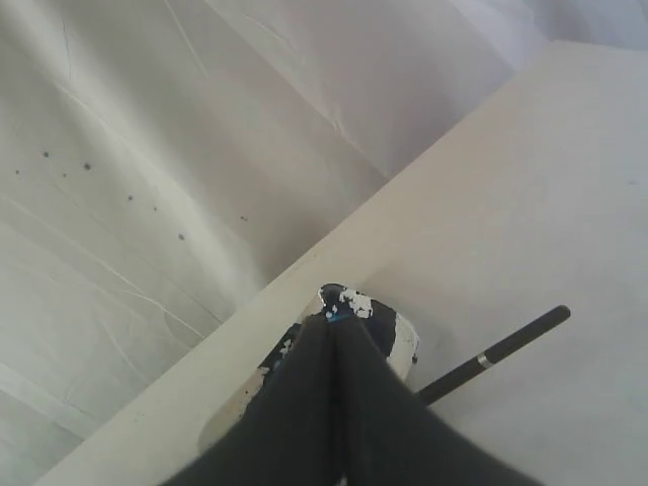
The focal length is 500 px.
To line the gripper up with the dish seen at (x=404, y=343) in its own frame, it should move 3 inches right and 7 inches down.
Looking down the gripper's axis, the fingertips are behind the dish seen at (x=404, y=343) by 10 inches.
